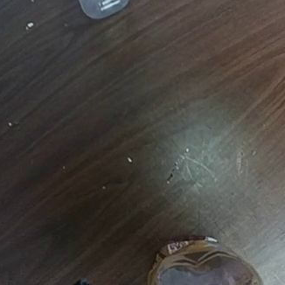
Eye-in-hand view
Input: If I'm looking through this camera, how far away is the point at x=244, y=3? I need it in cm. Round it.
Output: About 34 cm
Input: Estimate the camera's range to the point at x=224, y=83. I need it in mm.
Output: About 313 mm
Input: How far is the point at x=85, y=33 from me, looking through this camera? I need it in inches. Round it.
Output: About 14 in
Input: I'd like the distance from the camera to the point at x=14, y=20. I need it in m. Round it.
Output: About 0.37 m
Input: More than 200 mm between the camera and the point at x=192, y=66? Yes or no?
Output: Yes
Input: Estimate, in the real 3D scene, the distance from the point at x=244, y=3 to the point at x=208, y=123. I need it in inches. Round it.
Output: About 7 in
